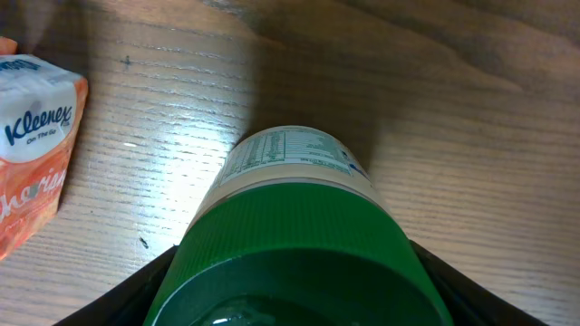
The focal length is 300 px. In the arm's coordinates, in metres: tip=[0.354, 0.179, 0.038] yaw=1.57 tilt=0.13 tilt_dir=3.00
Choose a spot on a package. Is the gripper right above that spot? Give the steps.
Package: pixel (43, 91)
Going straight down, the gripper lands at: (285, 204)
Gap right in the picture ≈ -0.080 m
Gap up in the picture ≈ 0.055 m
Picture right, in the arm's axes = (cos(yaw), sin(yaw)) = (cos(1.57), sin(1.57)) = (0.001, 1.000)
Picture up, in the arm's axes = (-sin(yaw), cos(yaw)) = (-1.000, 0.001)
Move = gap right × picture right + gap up × picture up = -0.080 × (0.001, 1.000) + 0.055 × (-1.000, 0.001) = (-0.055, -0.080) m
Goal = tip + move = (0.354, 0.179) + (-0.055, -0.080) = (0.299, 0.099) m
Length of the move = √((-0.055)² + (-0.080)²) = 0.097 m
Lined up (within 0.02 m)? 0.097 ≥ 0.02, so no
